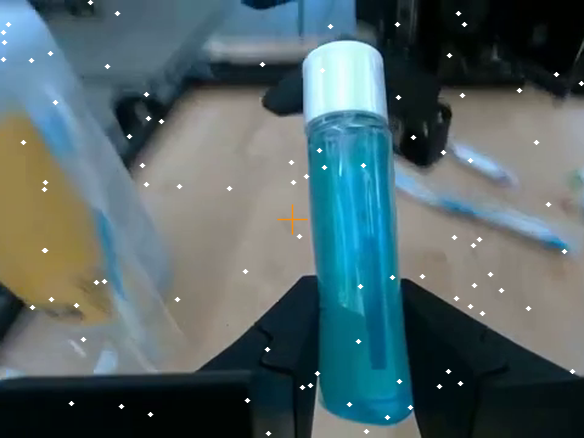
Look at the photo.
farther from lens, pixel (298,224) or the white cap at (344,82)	pixel (298,224)
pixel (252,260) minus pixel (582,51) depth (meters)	0.213
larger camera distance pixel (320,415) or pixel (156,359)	pixel (156,359)
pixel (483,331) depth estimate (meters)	0.070
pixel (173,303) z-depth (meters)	0.332
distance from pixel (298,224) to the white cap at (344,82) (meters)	0.279
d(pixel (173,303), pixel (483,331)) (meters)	0.298
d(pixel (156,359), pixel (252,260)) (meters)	0.110
